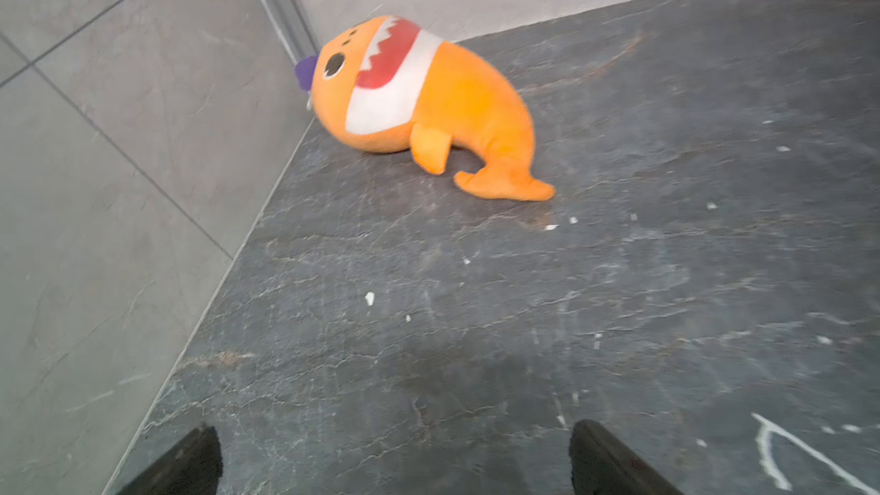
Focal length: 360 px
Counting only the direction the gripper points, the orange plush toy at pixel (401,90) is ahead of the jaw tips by 23.8 centimetres.
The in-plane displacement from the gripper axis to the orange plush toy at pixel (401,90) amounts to 0.5 centimetres to the right and 6.0 centimetres up.
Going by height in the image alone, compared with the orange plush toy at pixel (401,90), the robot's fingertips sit lower.
